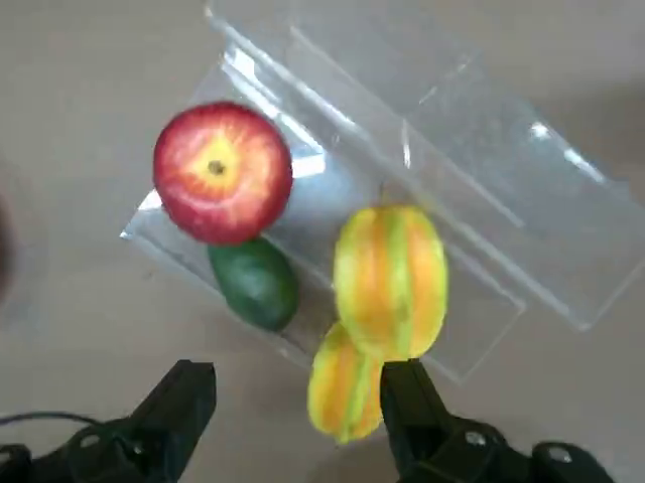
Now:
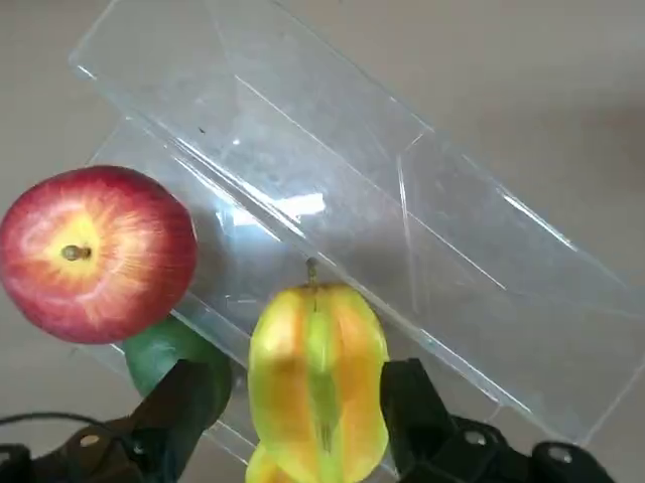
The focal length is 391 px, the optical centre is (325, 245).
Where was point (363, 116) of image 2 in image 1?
[408, 57]
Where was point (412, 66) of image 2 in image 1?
[454, 9]
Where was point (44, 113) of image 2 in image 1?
[119, 54]
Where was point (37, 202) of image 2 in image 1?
[186, 126]
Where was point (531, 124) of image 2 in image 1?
[559, 65]
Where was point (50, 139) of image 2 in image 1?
[126, 79]
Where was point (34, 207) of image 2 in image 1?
[184, 131]
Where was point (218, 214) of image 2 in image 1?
hidden
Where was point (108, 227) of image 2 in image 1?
[241, 149]
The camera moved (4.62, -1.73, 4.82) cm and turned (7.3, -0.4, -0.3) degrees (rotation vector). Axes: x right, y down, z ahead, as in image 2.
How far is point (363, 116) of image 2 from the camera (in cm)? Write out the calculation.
Match in image 1: (408, 57)
Lens distortion: small
With the camera's turn undone = (408, 57) rotated by (-7.3, 0.4, 0.3) degrees = (407, 115)
Parallax in x = 407 − 363 = 44 px
Pixels from centre = 407 − 325 = 82 px
Depth = (focal length × move right − pixels from centre × move ahead) ÷ parallax = (391 × 4.62 − 82 × 4.82) ÷ 44 = (1806.42 − 395.24) ÷ 44 = 1411.18 ÷ 44 = 32.1 cm
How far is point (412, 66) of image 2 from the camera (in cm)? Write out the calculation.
Match in image 1: (454, 9)
Lens distortion: small
With the camera's turn undone = (454, 9) rotated by (-7.3, 0.4, 0.3) degrees = (450, 73)
Parallax in x = 450 − 412 = 38 px
Pixels from centre = 450 − 325 = 125 px
Depth = (focal length × move right − pixels from centre × move ahead) ÷ parallax = (391 × 4.62 − 125 × 4.82) ÷ 38 = (1806.42 − 602.5) ÷ 38 = 1203.92 ÷ 38 = 31.7 cm
